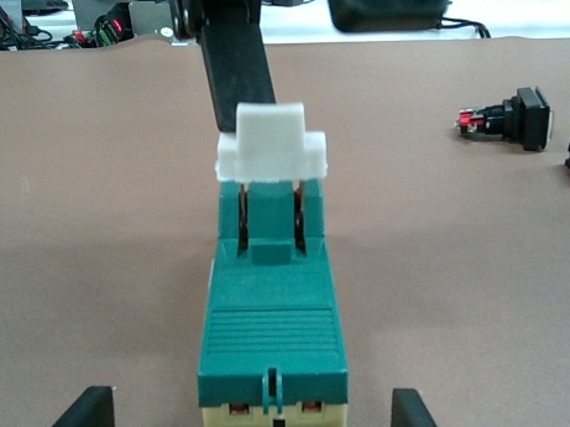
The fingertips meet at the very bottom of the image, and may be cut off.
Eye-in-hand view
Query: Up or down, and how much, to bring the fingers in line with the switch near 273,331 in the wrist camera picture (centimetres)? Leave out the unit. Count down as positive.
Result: -3.5
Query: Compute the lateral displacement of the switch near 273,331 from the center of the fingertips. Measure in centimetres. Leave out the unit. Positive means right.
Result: 0.7
